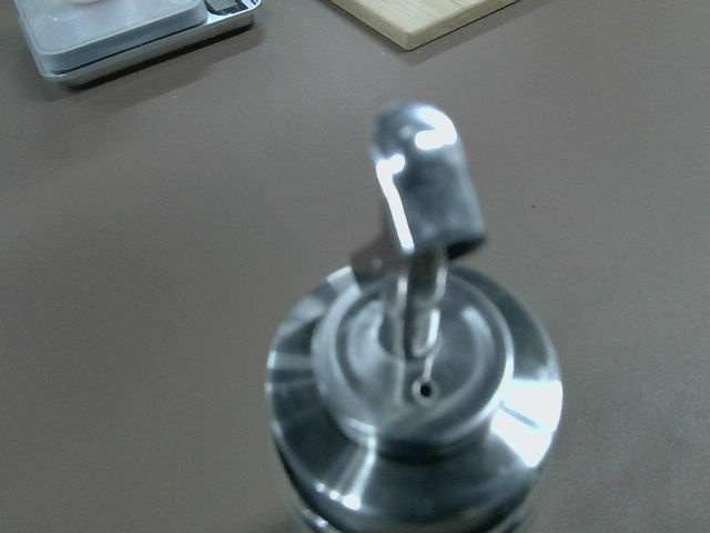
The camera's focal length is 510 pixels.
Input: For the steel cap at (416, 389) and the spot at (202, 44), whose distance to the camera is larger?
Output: The spot at (202, 44).
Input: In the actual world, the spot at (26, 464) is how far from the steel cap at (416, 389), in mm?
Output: 249 millimeters.
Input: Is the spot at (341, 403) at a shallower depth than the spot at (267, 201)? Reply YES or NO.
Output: YES.
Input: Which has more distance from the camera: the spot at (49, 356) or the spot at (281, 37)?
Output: The spot at (281, 37).
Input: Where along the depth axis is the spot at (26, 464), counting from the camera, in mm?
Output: 247 millimeters.
